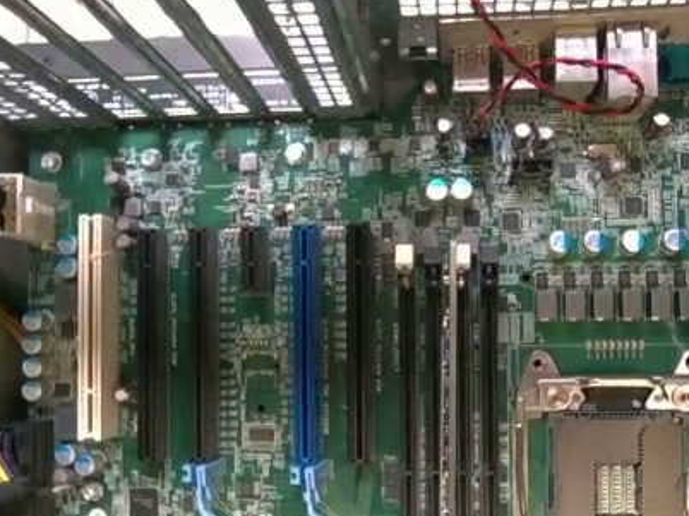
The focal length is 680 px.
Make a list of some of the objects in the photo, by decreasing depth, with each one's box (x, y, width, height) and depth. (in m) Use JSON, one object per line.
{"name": "black memory slot", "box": [135, 230, 35, 235], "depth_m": 0.259}
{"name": "black memory slot", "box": [189, 228, 30, 231], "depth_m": 0.258}
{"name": "black expansion slot", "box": [240, 226, 31, 69], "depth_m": 0.258}
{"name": "black memory slot", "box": [346, 223, 29, 240], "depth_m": 0.256}
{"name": "white expansion slot", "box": [77, 214, 43, 227], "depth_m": 0.255}

